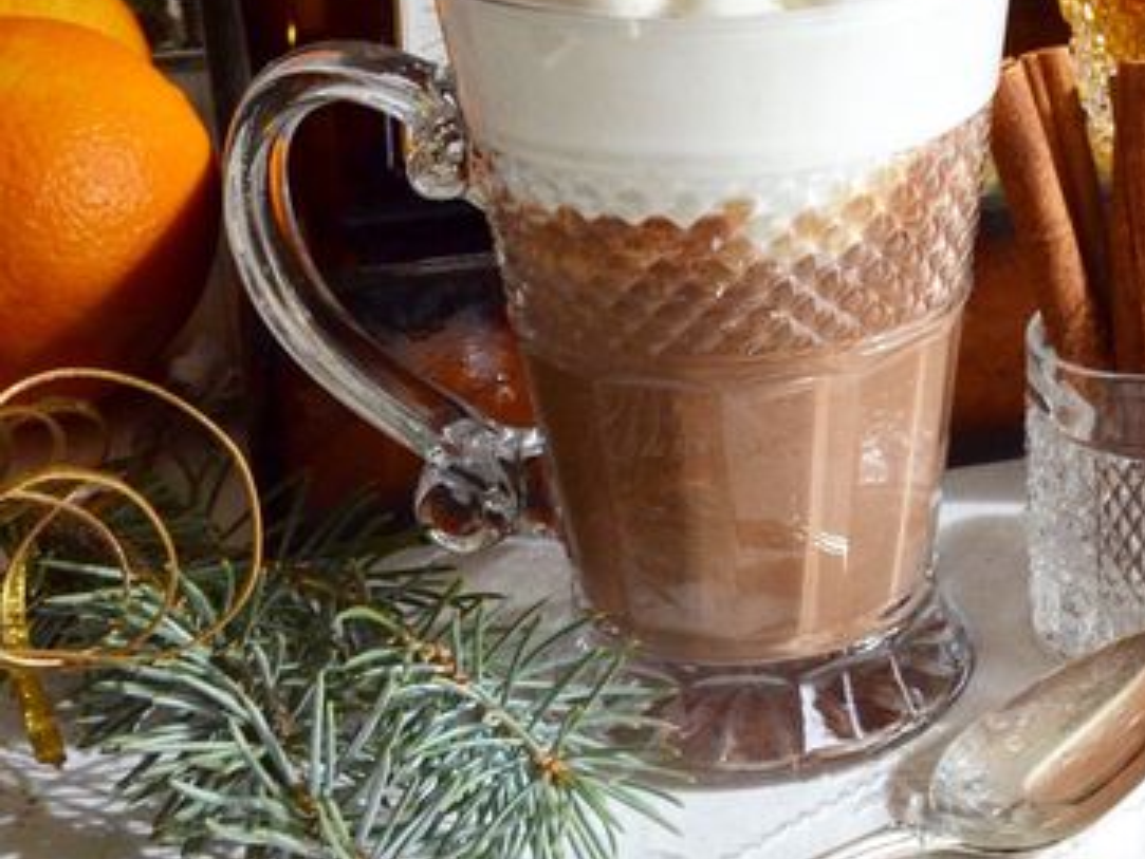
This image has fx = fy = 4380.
Between the pine needle sprig @ (363, 736) and the glass mug of hot chocolate @ (693, 258), what's the distance, in m? Leave out the unit.
=> 0.093
